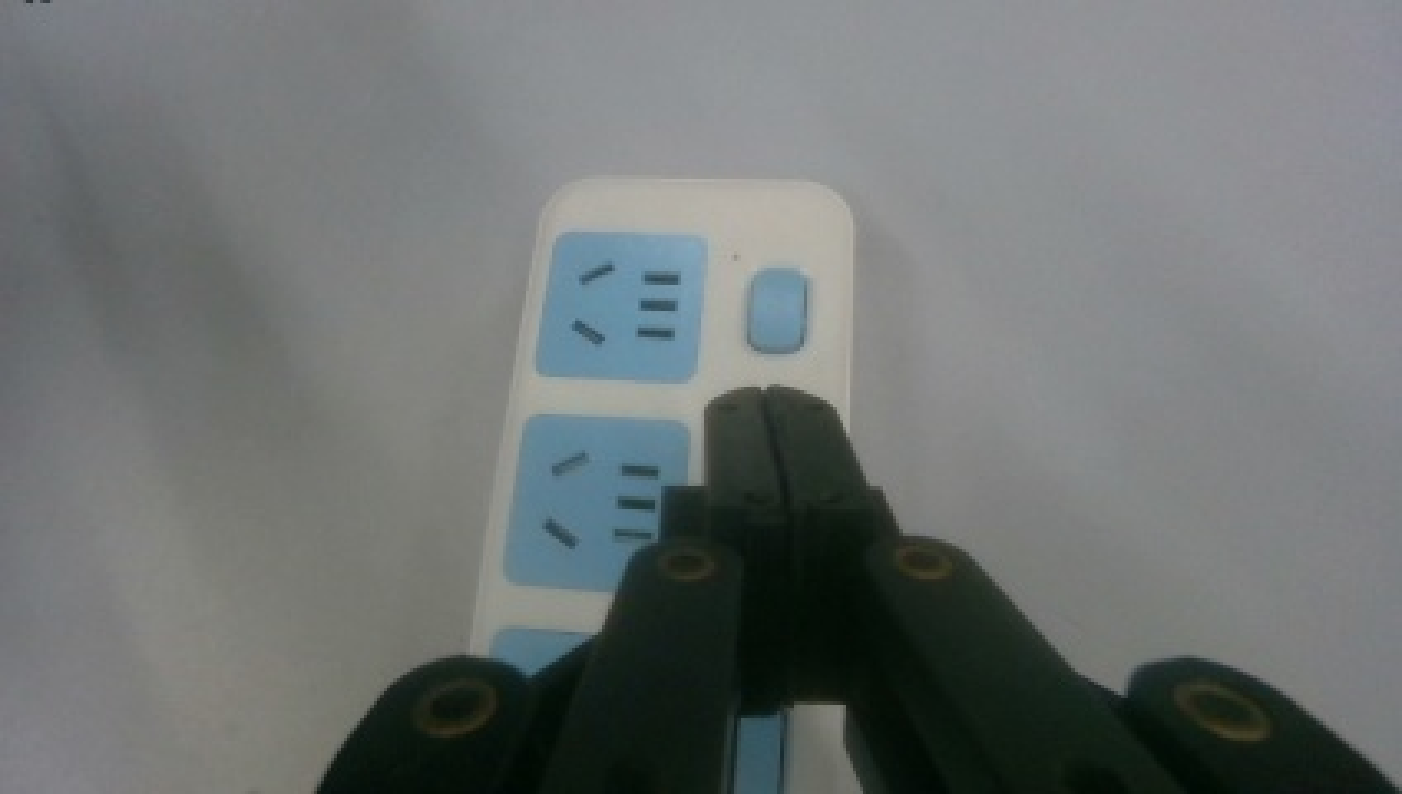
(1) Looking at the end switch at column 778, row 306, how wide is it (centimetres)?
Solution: Roughly 1.1 centimetres.
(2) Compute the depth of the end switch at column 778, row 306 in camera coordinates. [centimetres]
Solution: Estimated at 14.8 centimetres.
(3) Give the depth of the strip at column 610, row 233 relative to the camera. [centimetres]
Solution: It's about 15.8 centimetres away.
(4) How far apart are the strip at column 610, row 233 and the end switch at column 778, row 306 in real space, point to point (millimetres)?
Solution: Just about 41 millimetres.
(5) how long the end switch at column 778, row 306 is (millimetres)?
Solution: I'd say 18 millimetres.
